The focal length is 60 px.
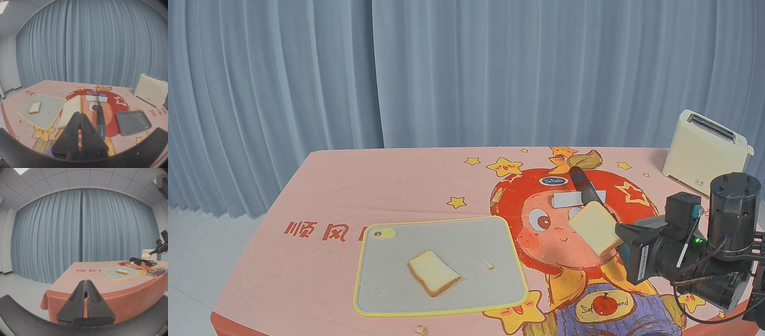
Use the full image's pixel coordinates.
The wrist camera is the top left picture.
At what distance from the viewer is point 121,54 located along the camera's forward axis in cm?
77.4

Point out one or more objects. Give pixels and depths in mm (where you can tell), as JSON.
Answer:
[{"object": "dark grey tray", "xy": [133, 119]}, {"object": "slice", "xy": [71, 110], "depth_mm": 103}, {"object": "toaster", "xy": [152, 90]}]

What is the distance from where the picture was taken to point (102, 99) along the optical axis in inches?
11.48

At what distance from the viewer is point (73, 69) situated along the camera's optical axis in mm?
1043

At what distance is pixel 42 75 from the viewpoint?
4.171ft

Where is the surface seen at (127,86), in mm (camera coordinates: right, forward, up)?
(814, 928, -50)

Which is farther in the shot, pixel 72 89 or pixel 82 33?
pixel 82 33

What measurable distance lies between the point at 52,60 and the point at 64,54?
1.148 feet

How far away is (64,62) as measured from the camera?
3.300 ft

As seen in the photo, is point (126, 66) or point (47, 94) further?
point (126, 66)

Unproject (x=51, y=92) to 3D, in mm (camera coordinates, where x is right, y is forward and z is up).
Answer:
(-236, 375, -65)

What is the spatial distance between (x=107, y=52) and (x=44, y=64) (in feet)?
4.488

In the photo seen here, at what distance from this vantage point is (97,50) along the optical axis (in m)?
0.832

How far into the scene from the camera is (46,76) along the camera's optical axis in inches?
49.17

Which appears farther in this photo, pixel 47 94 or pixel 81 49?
pixel 81 49

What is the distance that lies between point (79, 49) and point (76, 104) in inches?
39.41

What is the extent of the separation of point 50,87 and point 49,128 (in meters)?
0.376

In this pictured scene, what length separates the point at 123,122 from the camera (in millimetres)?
166
